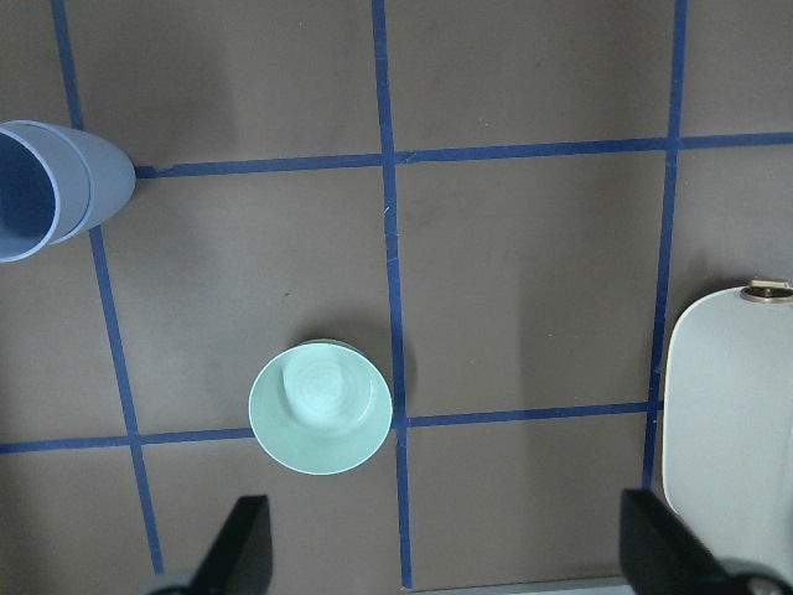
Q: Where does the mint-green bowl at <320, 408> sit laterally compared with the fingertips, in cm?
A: left 8.6 cm
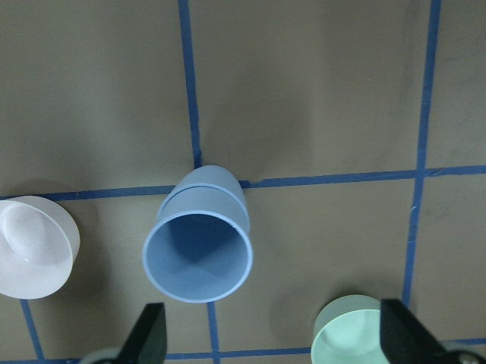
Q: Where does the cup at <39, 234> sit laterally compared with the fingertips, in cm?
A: left 25.2 cm
